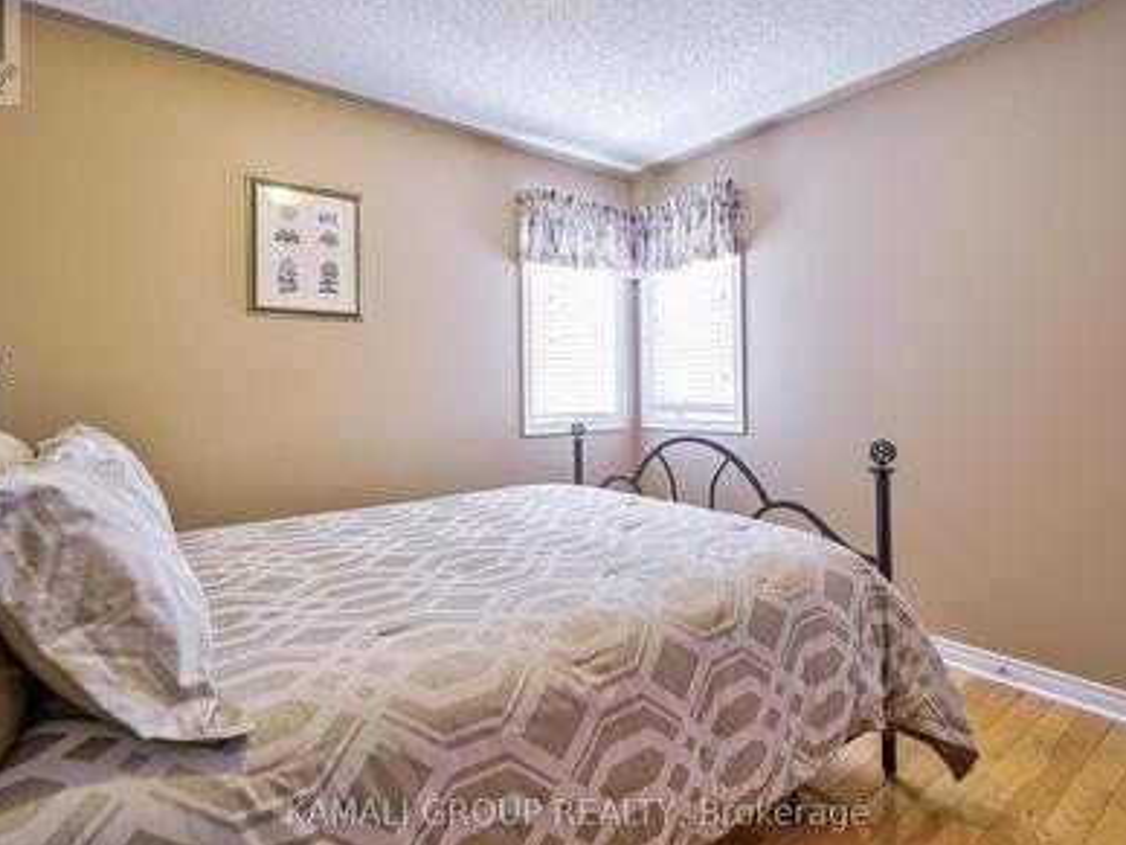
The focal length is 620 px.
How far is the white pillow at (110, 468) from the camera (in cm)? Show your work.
Edges: (36, 446), (173, 526)
Real span: about 35.2 cm
Span in the image = sqrt((173 - 36)^2 + (526 - 446)^2) = 159 px
Depth = focal length * real span / span in the image = 620 * 35.2 / 159 = 137.3 cm
